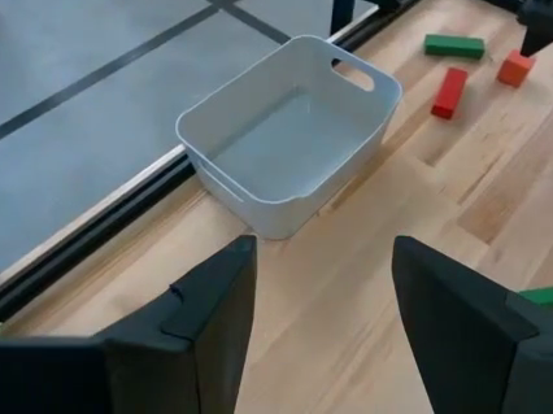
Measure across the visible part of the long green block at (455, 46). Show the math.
Real size ≈ 7.8 cm
Edge pixels: (424, 43), (485, 49)
Size in pixels = √((485 − 424)² + (49 − 43)²) = 61 px
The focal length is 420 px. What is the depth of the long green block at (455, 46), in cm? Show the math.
Distance = focal length × real size / size in pixels = 420 × 7.8 / 61 = 53.7 cm
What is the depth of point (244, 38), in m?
2.01
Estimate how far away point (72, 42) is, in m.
2.00
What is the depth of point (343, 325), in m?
0.35
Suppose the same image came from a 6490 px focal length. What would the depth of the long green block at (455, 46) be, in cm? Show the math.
Distance = focal length × real size / size in pixels = 6490 × 7.8 / 61 = 829.9 cm
